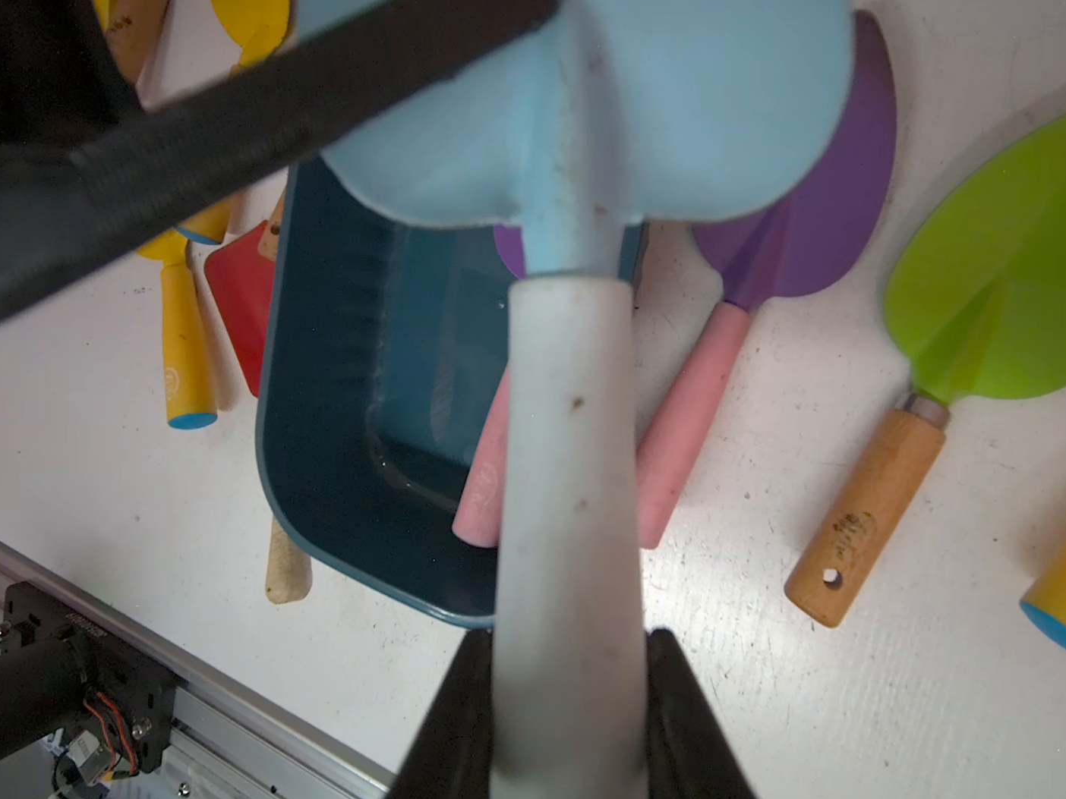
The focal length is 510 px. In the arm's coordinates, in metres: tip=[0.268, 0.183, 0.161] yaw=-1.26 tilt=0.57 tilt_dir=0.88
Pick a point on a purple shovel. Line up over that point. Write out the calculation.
Purple shovel: at (783, 251)
Where the gripper would land: (683, 501)
Error right in the picture ≈ 0.041 m
Error up in the picture ≈ 0.100 m
Picture right, in the arm's axes = (cos(yaw), sin(yaw)) = (cos(-1.26), sin(-1.26)) = (0.306, -0.952)
Picture up, in the arm's axes = (-sin(yaw), cos(yaw)) = (0.952, 0.306)
Move = error right × picture right + error up × picture up = 0.041 × (0.306, -0.952) + 0.100 × (0.952, 0.306) = (0.108, -0.008) m
Goal = tip + move = (0.268, 0.183) + (0.108, -0.008) = (0.376, 0.175) m
Distance to move = √(0.108² + (-0.008)²) = 0.108 m
Lined up to begin with (within 0.02 m)? 0.108 ≥ 0.02, so no
